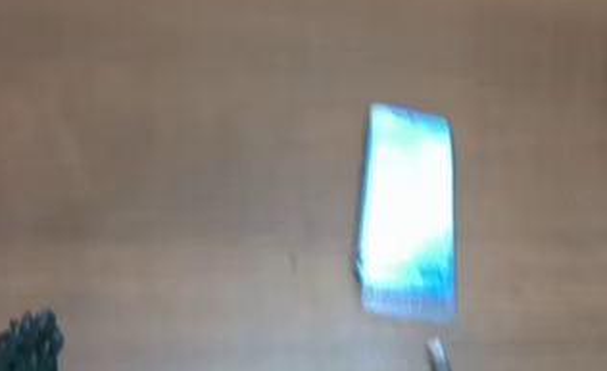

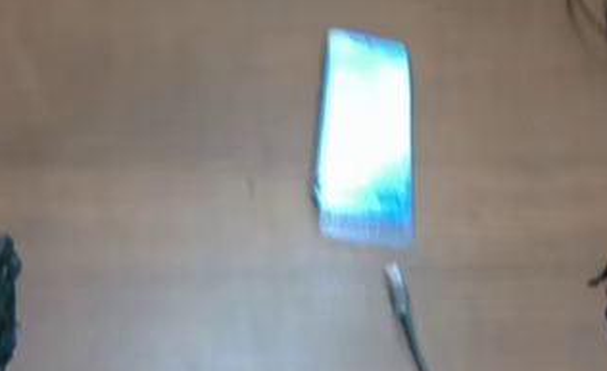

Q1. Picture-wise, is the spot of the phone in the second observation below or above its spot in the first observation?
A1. above

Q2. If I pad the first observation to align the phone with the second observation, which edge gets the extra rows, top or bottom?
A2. bottom

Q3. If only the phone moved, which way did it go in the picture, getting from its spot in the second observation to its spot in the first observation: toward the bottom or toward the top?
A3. toward the bottom

